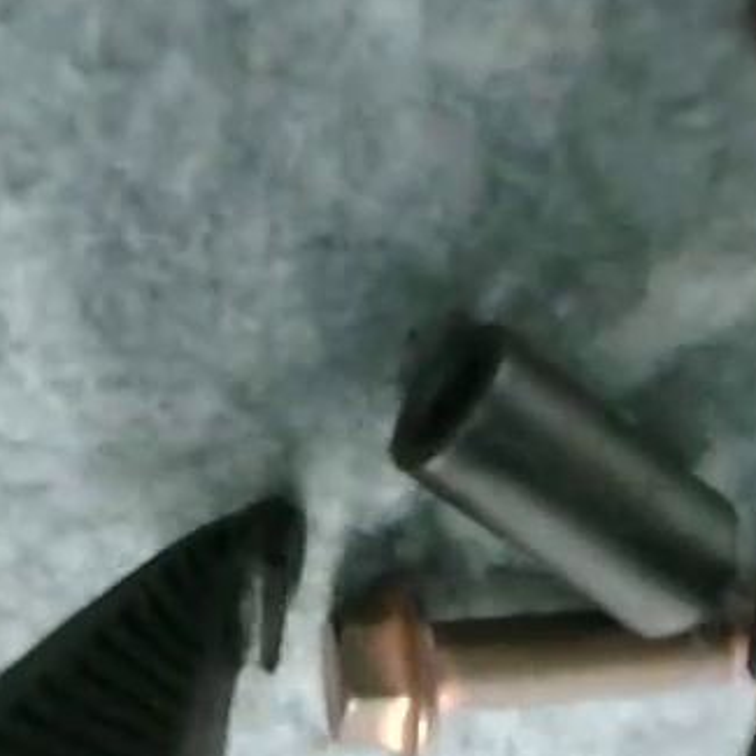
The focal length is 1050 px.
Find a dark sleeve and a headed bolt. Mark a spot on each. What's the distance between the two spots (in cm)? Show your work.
Dark sleeve: at (566, 466), depth ≈ 9.7 cm
Headed bolt: at (496, 657), depth ≈ 10.9 cm
Offset in the image plane ≈ 2.2 cm
Depth offset = 10.9 − 9.7 = 1.2 cm
Distance = √(offset in the image plane² + depth offset²) = √(2.2² + 1.2²) = 2.5 cm
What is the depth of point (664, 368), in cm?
10.5
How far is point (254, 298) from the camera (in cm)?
9.6
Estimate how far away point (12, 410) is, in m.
0.097
